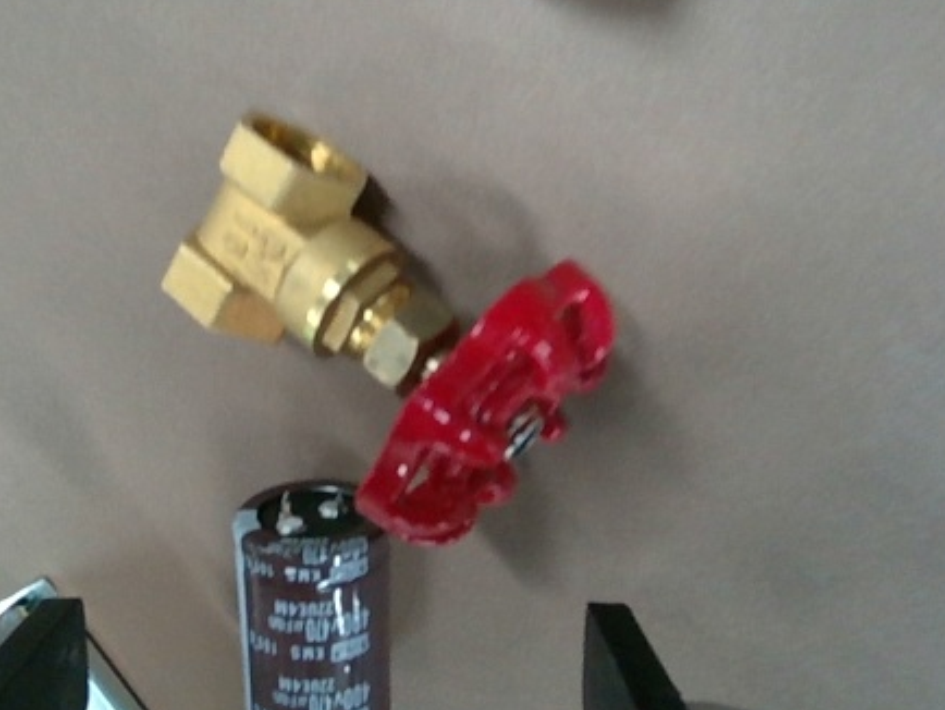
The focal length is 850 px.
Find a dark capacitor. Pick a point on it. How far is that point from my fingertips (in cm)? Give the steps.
Where the fingertips would meet: pixel (335, 648), depth ~ 16.4 cm
Dark capacitor: pixel (316, 621), depth ~ 15.4 cm
Forward = object depth - fingertip depth = 15.4 - 16.4 = -1.0 cm
Right of the fingertips ~ -0.3 cm
Down from the fingertips ~ -0.9 cm
Distance = sqrt(forward**2 + right**2 + down**2) = sqrt((-1.0)**2 + (-0.3)**2 + (-0.9)**2) = 1.4 cm
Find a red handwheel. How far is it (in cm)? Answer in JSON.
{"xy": [491, 401], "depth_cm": 11.6}
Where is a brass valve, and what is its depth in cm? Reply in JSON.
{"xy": [308, 260], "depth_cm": 13.9}
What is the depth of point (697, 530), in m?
0.157
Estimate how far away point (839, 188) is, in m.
0.136
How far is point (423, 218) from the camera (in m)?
0.157
